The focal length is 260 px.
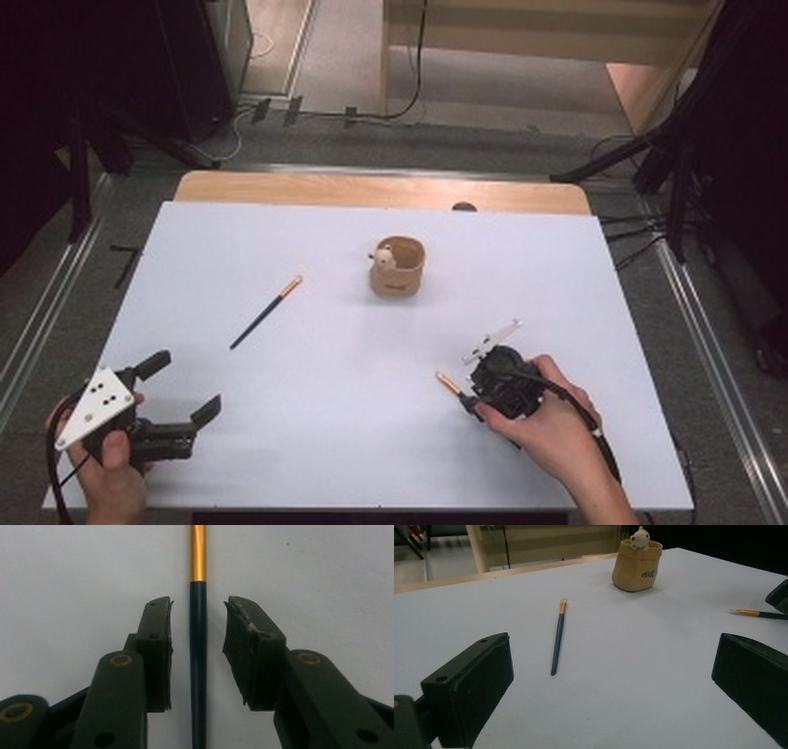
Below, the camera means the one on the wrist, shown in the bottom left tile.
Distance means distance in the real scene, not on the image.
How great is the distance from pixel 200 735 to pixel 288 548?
0.316 feet

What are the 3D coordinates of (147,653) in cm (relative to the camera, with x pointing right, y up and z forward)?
(-1.4, -0.5, 7.7)

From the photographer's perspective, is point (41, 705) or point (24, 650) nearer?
point (41, 705)

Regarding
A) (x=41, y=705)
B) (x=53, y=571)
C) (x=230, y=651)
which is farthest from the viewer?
(x=53, y=571)

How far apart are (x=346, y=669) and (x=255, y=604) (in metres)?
0.06

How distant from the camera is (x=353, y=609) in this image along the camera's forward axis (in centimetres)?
12.7

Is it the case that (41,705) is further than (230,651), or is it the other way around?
(230,651)

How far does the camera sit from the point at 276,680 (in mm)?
81

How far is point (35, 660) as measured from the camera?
4.88 inches

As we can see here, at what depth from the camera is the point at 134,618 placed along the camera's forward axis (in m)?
0.12

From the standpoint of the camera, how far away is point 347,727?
0.177ft

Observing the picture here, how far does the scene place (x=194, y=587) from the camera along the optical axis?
117 millimetres

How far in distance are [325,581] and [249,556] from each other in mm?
38

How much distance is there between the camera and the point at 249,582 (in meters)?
0.12

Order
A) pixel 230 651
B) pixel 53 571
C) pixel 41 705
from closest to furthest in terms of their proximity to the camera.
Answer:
pixel 41 705, pixel 230 651, pixel 53 571

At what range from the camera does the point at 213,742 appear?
128 millimetres

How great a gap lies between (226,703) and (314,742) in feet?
0.23

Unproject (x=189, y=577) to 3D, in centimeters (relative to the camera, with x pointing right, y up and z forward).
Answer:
(-0.4, 2.8, 12.4)

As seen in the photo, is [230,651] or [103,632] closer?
[230,651]

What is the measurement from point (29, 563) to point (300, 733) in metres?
0.14

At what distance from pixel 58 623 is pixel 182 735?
8.0 cm

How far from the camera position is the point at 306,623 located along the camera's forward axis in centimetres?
12.7

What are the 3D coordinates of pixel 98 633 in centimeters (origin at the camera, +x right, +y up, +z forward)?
(-4.8, 0.2, 12.4)
